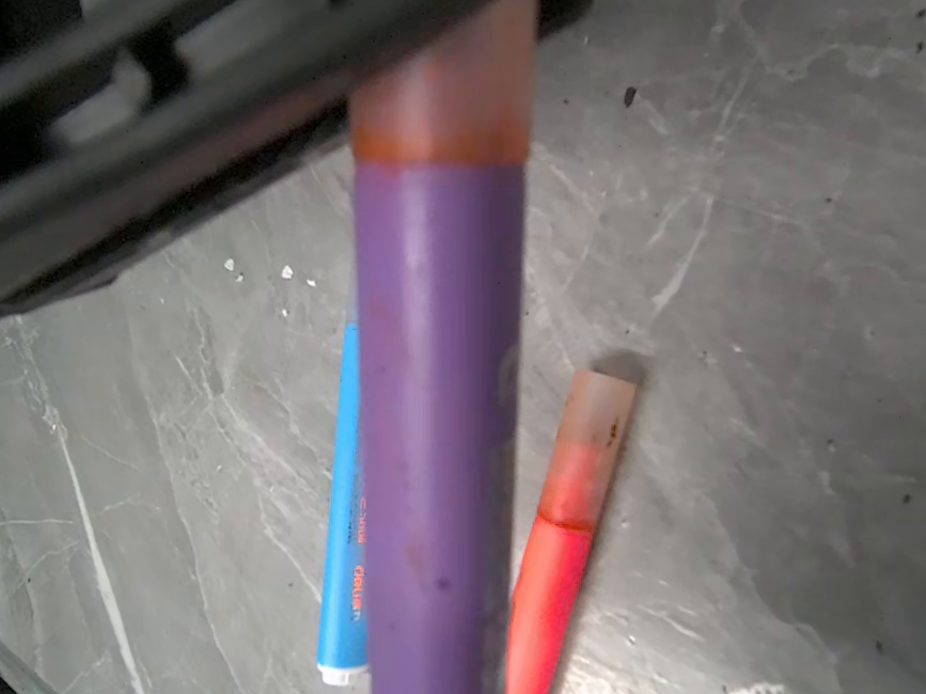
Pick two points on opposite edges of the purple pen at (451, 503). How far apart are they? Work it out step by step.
True size: about 1.5 cm
Edges: (364, 499), (512, 506)
Size in the image = sqrt((512 - 364)^2 + (506 - 499)^2) = 148 px
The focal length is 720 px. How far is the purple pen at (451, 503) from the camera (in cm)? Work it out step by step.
Depth = focal length * true size / size in the image = 720 * 1.5 / 148 = 7.3 cm
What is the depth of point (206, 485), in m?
0.254
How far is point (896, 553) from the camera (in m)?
0.149
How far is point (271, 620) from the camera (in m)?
0.237
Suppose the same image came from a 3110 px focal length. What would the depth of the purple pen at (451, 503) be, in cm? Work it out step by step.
Depth = focal length * true size / size in the image = 3110 * 1.5 / 148 = 31.5 cm
